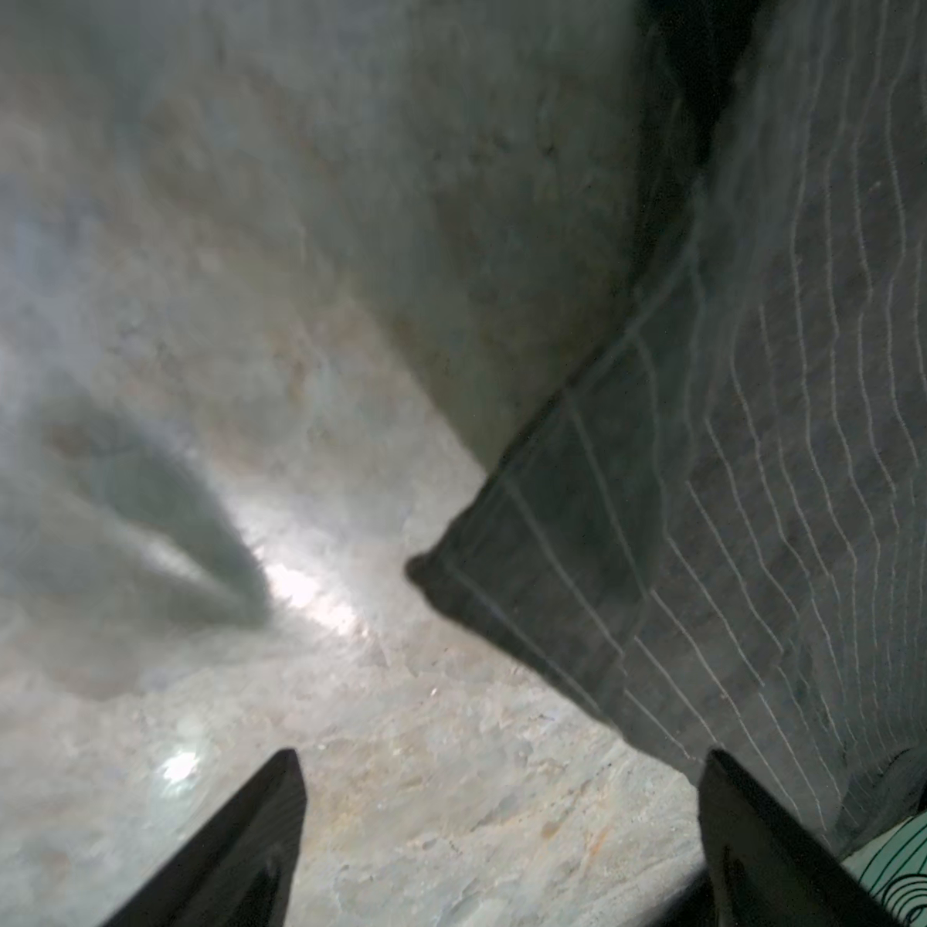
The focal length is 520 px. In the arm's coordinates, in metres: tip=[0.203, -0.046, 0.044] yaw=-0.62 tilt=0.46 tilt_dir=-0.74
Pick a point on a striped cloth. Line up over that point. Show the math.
Striped cloth: at (889, 465)
Going straight down, the gripper lands at: (421, 625)
Gap right in the image ≈ 0.159 m
Gap up in the image ≈ 0.008 m
Image right, in the arm's axes = (cos(yaw), sin(yaw)) = (cos(-0.62), sin(-0.62)) = (0.814, -0.581)
Image up, in the arm's axes = (-sin(yaw), cos(yaw)) = (0.581, 0.814)
Move = gap right * image right + gap up * image up = 0.159 * (0.814, -0.581) + 0.008 * (0.581, 0.814) = (0.134, -0.086) m
New position = tip + move = (0.203, -0.046) + (0.134, -0.086) = (0.337, -0.132) m
Length of the move = sqrt(0.134^2 + (-0.086)^2) = 0.159 m
Lined up before the move (within 0.02 m)? 0.159 >= 0.02, so no
